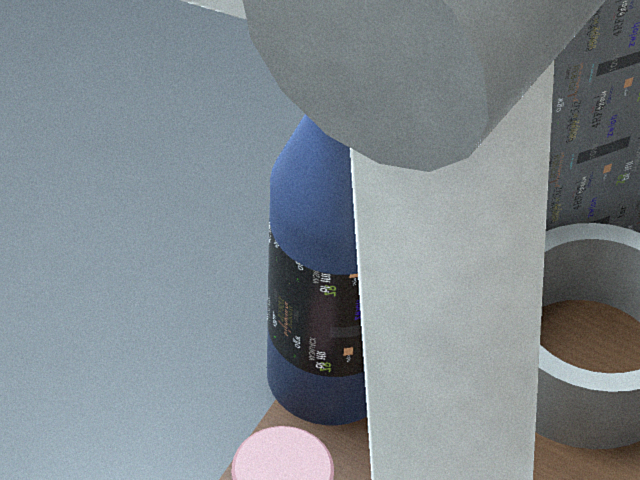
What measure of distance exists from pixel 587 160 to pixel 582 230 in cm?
3.8

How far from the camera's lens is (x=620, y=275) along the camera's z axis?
0.854 meters

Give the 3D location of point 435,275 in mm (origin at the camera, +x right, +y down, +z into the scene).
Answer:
(26, 8, 409)

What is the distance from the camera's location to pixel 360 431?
824 millimetres

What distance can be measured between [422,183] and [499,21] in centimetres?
5.9

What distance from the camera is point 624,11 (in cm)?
74.7

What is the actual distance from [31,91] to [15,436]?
21.5 centimetres

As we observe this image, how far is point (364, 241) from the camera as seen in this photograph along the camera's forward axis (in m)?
0.420

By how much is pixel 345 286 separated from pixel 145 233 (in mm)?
182

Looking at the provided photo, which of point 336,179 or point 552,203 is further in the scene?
point 552,203

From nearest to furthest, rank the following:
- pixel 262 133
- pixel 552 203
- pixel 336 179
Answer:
1. pixel 336 179
2. pixel 552 203
3. pixel 262 133

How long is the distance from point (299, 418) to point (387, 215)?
1.427 ft

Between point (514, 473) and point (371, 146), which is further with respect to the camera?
point (514, 473)

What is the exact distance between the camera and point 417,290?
0.415m

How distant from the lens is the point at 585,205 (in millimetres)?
849

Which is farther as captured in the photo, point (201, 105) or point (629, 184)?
point (201, 105)

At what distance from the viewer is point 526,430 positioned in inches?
18.53

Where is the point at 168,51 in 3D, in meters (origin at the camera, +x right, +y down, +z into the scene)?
(-0.082, -0.102, 0.971)

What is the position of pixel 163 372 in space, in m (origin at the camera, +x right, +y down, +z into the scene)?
(-0.074, 0.062, 0.841)

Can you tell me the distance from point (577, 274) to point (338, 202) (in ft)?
0.633

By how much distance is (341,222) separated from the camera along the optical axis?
2.338 ft

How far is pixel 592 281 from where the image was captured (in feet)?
2.830

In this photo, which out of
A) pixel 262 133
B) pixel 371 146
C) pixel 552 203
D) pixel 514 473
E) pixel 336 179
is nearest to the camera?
pixel 371 146
